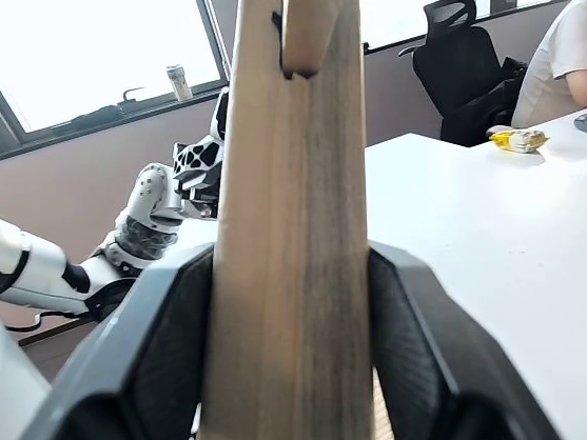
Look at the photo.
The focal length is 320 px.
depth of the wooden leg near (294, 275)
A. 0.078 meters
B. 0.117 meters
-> A
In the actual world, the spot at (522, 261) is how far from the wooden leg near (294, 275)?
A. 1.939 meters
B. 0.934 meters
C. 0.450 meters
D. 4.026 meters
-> C
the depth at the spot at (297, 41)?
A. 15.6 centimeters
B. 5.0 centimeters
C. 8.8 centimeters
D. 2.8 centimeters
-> C
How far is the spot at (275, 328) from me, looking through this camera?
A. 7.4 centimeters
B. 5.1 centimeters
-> A
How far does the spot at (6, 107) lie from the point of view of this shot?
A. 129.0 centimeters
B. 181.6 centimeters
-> A
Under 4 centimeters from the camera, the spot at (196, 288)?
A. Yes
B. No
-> B
